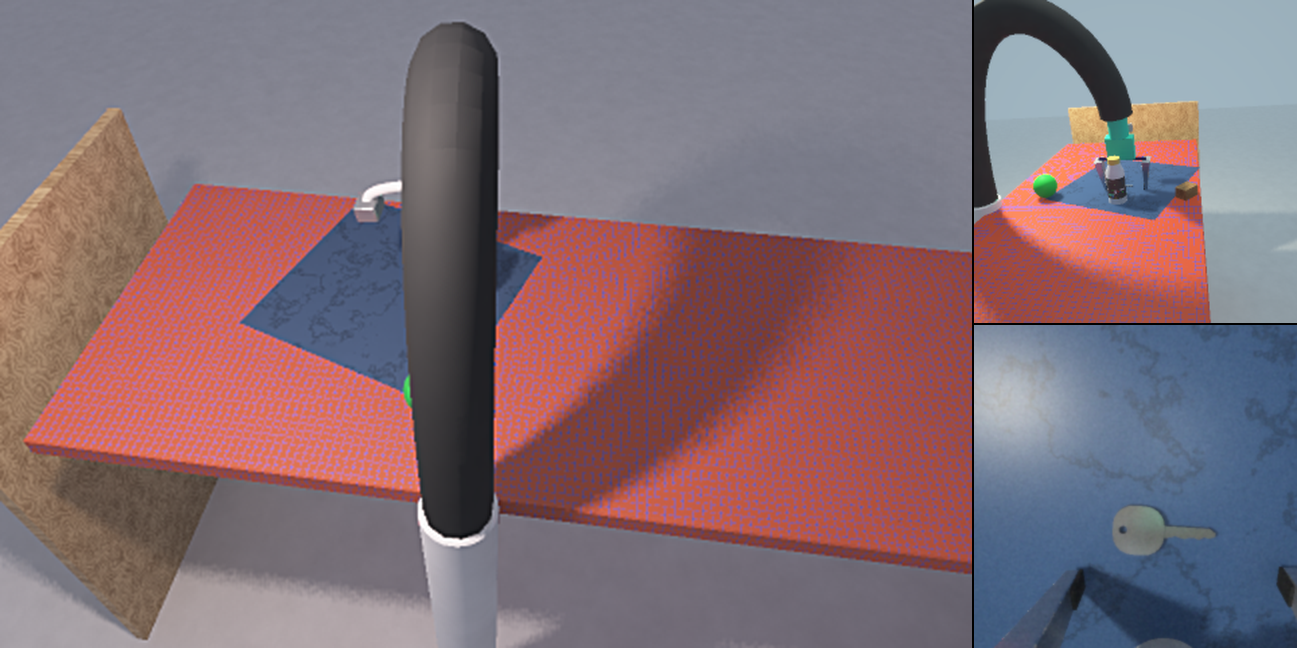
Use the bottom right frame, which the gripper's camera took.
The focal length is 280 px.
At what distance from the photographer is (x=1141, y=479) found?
136mm

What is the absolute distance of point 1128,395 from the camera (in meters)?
0.129

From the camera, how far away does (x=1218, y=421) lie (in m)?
0.126

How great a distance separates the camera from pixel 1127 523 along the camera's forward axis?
0.454ft

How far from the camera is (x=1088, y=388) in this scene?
13.1cm

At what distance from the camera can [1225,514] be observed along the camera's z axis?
134 mm

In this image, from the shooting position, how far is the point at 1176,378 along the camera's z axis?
0.125 metres
